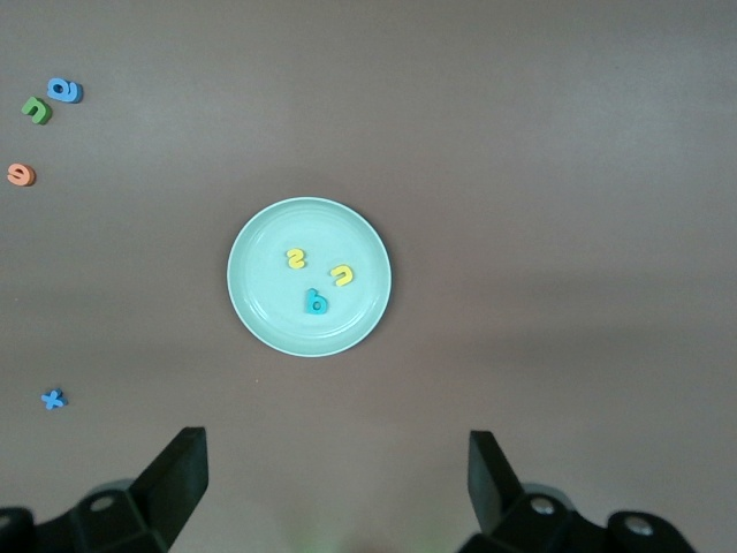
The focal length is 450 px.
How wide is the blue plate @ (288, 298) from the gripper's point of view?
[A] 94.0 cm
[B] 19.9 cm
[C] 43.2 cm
B
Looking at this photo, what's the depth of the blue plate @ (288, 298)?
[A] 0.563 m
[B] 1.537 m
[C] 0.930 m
A
